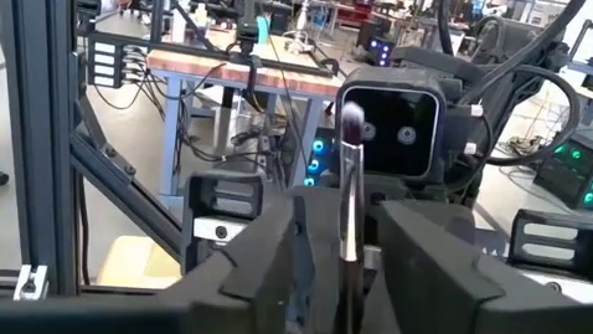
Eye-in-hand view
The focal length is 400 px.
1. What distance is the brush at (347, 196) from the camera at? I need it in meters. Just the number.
0.10
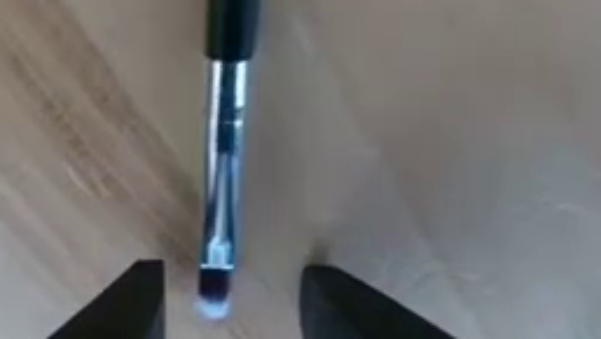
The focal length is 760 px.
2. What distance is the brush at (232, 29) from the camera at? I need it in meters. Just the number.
0.09
